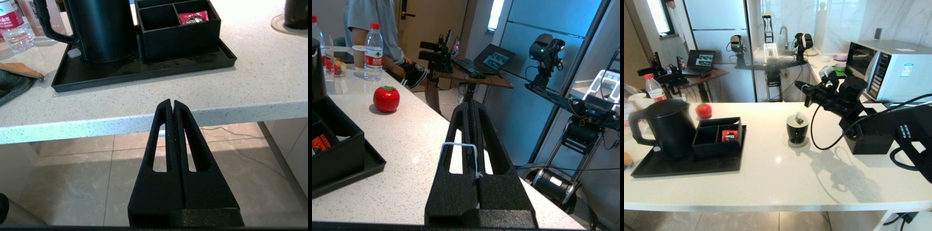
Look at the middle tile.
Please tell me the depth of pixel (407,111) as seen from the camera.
24.4 in
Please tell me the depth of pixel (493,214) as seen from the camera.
2.5 in
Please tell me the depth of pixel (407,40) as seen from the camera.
97.0 in
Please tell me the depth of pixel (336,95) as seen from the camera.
24.1 in
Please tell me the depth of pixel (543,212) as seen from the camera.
15.2 in
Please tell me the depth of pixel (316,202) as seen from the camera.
11.8 in
